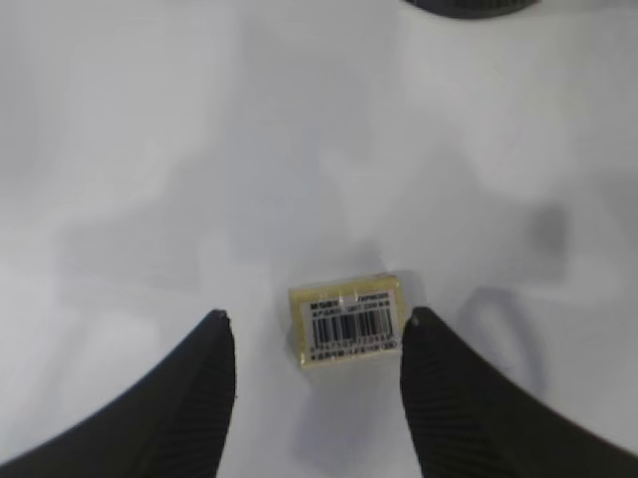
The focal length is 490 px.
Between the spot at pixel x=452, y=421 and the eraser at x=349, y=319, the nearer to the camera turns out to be the spot at pixel x=452, y=421.
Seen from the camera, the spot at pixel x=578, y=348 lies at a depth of 16cm.
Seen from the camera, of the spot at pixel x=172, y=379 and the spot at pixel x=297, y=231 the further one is the spot at pixel x=297, y=231.
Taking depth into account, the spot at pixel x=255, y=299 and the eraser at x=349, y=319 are 3cm apart.
